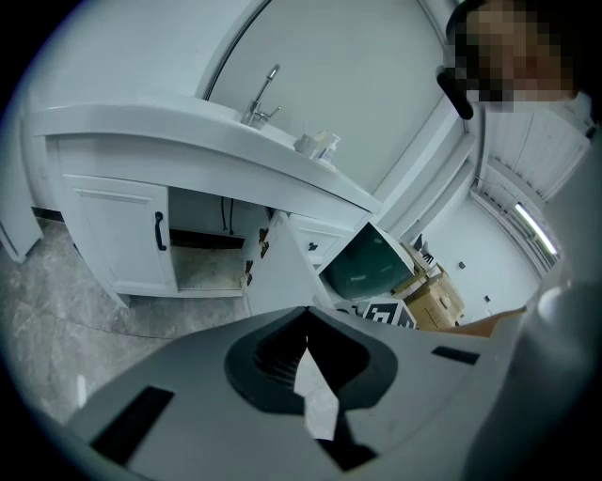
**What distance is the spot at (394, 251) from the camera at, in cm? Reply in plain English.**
Roughly 63.7 centimetres.

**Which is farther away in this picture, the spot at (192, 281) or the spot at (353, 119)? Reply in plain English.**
The spot at (353, 119) is further.

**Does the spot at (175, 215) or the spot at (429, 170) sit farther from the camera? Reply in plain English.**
The spot at (429, 170) lies farther out.

